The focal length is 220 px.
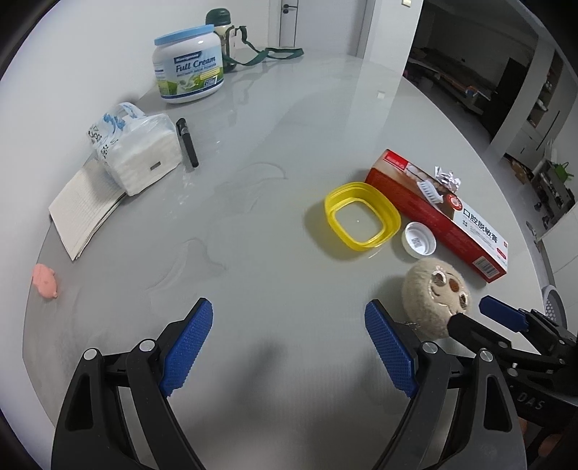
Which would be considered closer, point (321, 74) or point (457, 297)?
point (457, 297)

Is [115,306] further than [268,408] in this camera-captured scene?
Yes

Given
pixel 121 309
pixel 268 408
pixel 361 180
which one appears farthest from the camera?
pixel 361 180

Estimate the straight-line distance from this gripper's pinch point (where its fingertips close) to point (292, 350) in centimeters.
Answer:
5.7

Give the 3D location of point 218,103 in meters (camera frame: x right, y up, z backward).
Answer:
(-0.133, 0.259, -0.341)

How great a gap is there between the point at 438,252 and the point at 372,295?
103mm

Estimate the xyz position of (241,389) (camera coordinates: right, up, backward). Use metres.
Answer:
(-0.036, -0.113, -0.140)

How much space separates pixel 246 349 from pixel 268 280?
0.06m

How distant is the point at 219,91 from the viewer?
1.227 ft

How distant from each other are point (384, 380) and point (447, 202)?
0.19 m

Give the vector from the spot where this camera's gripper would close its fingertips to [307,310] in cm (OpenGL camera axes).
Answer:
(1.5, -2.1, -4.4)

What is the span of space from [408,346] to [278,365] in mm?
112

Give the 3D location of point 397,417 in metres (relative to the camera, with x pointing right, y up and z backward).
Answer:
(0.092, -0.149, -0.128)

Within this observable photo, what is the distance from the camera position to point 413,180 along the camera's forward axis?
0.21 meters

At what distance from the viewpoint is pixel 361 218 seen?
0.22m

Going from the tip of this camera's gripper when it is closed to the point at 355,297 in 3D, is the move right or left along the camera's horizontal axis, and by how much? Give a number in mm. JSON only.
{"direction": "right", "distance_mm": 57}

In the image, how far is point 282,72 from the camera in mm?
448

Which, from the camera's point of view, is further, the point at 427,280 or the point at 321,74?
the point at 321,74

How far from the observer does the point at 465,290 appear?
5.76 inches

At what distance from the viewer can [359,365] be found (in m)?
0.15

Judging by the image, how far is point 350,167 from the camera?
26.3 cm

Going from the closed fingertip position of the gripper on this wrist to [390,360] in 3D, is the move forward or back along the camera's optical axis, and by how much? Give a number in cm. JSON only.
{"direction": "back", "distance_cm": 5.4}

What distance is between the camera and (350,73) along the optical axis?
496mm

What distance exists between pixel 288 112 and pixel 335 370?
364 millimetres

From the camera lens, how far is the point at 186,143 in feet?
0.85

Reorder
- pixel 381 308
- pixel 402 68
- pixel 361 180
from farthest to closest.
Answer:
pixel 402 68
pixel 361 180
pixel 381 308

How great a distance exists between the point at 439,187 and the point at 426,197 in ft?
0.12
